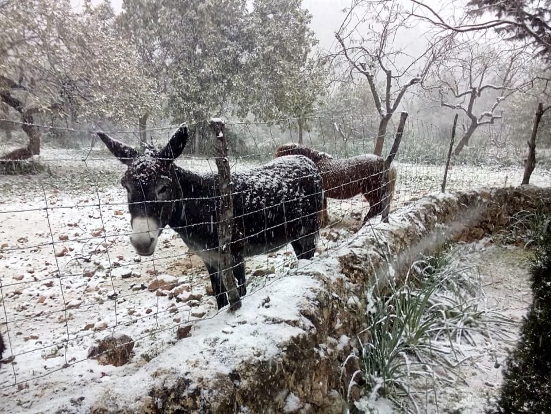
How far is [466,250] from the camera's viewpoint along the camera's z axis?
386 cm

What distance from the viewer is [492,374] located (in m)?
2.11

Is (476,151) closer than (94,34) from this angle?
No

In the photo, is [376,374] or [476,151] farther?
[476,151]

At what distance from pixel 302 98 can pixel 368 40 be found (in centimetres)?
384

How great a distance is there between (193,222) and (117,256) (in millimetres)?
2682

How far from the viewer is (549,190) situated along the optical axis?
4.76 metres

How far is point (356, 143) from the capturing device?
475 inches

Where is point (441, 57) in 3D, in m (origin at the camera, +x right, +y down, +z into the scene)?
(3.20, -2.87, 5.59)

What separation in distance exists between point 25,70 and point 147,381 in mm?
8882

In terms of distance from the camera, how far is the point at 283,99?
10.9m

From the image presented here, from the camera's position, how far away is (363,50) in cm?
809

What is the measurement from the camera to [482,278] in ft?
11.2

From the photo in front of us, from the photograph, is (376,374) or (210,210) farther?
(210,210)

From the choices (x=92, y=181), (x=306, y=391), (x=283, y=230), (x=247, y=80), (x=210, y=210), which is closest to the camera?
(x=306, y=391)

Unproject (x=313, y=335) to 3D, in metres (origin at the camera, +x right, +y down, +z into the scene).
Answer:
(0.22, 0.74, 1.67)

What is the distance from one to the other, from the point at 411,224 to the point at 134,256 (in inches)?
151

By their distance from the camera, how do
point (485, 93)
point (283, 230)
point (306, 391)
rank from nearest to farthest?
point (306, 391) < point (283, 230) < point (485, 93)

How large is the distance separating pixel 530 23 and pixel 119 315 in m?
7.66

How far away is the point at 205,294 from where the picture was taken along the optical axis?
3148 millimetres

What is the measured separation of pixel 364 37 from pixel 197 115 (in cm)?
646

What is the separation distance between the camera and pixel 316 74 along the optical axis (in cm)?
1085

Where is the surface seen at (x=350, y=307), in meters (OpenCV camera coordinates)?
(0.55, 0.73, 2.11)
